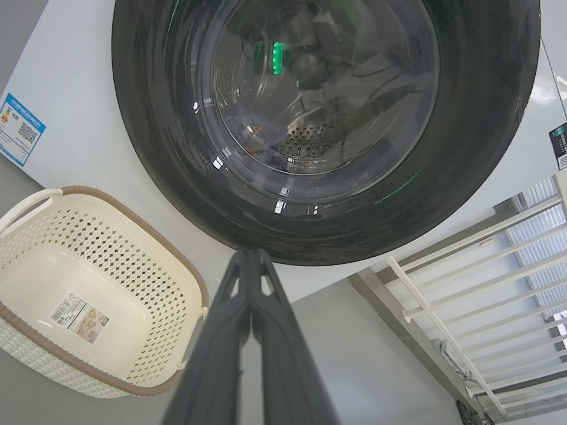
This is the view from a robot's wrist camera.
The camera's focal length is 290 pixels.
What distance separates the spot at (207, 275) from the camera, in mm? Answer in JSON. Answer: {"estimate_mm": 548}
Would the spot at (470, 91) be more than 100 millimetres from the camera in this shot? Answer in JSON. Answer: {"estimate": true}
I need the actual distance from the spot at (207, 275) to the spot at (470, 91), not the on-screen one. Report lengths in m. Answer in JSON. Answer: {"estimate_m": 0.489}
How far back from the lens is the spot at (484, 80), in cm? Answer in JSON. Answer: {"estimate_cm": 31.7}
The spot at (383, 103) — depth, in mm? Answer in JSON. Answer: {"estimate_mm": 383}
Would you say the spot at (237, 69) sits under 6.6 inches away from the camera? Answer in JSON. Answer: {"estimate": false}
